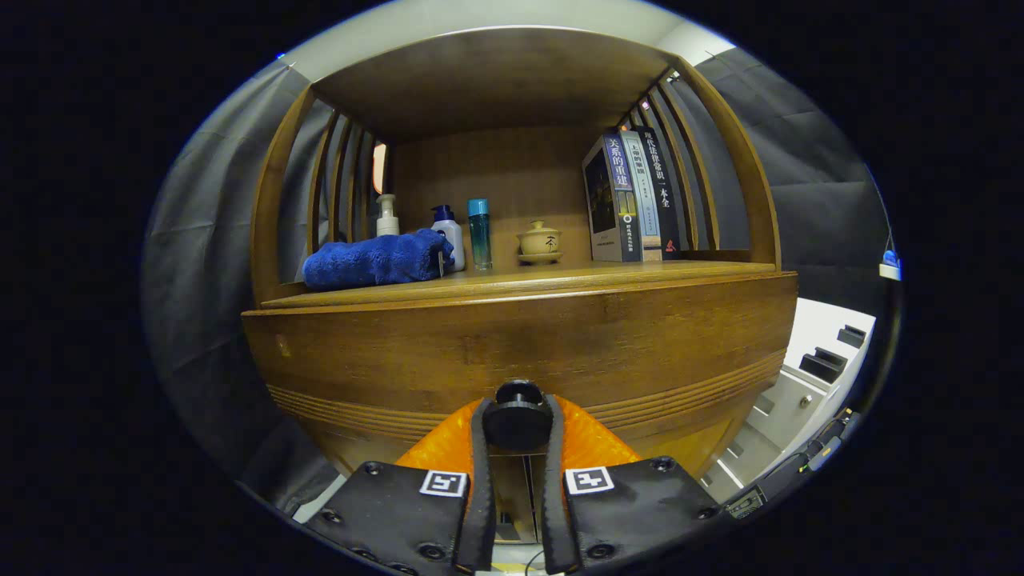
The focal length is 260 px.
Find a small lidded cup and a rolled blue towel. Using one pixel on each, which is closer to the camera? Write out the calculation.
Small lidded cup: pixel (540, 240), depth ≈ 46.8 cm
Rolled blue towel: pixel (376, 259), depth ≈ 24.5 cm
Depths: 24.5 < 46.8
Answer: rolled blue towel
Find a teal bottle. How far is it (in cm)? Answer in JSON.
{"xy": [480, 234], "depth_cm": 47.4}
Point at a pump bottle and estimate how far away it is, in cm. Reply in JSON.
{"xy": [387, 216], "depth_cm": 44.7}
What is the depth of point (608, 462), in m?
0.070
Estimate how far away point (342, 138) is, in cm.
29.3
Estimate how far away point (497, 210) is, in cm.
52.4
